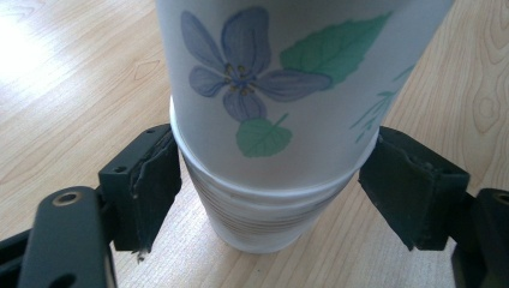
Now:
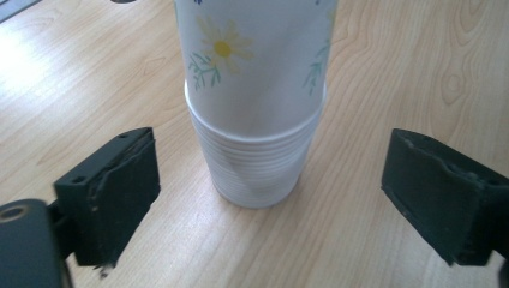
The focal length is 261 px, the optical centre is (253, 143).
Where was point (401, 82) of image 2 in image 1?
[427, 103]
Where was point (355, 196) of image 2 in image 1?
[377, 242]
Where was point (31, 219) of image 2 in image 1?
on the gripper
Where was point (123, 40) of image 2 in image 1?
[112, 37]
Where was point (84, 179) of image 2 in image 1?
on the gripper
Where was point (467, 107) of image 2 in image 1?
[504, 137]
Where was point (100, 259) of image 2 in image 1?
on the gripper
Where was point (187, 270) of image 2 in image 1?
out of view
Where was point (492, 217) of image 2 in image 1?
on the gripper
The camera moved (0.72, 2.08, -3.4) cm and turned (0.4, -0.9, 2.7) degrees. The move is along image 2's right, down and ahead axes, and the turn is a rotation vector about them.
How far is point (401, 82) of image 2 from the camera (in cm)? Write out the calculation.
In image 1: (427, 103)
Lens distortion: small
Without the rotation = (427, 103) rotated by (-0.4, 0.9, -2.7) degrees = (431, 96)
Parallax in x = 431 - 401 = 30 px
Pixels from centre = 431 - 253 = 178 px
Depth = (focal length × move right - pixels from centre × move ahead) / parallax = (261 × 0.72 - 178 × (-3.4)) / 30 = (187.92 - (-605.2)) / 30 = 793.12 / 30 = 26.4 cm
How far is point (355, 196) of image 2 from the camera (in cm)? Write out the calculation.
In image 1: (377, 242)
Lens distortion: small
Without the rotation = (377, 242) rotated by (-0.4, 0.9, -2.7) degrees = (387, 239)
Parallax in y = 239 - 196 = 43 px
Pixels from centre = 239 - 143 = 96 px
Depth = (focal length × move down - pixels from centre × move ahead) / parallax = (261 × 2.08 - 96 × (-3.4)) / 43 = (542.88 - (-326.4)) / 43 = 869.28 / 43 = 20.2 cm
